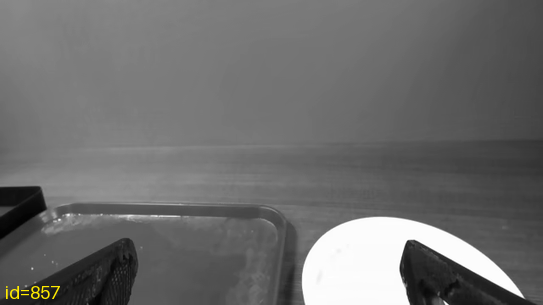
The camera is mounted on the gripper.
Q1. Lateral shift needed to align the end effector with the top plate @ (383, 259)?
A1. Right 12.8 centimeters.

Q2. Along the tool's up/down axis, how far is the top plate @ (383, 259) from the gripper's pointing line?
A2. Down 16.9 centimeters.

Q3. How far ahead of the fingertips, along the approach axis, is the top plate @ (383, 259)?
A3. 16.0 centimeters.

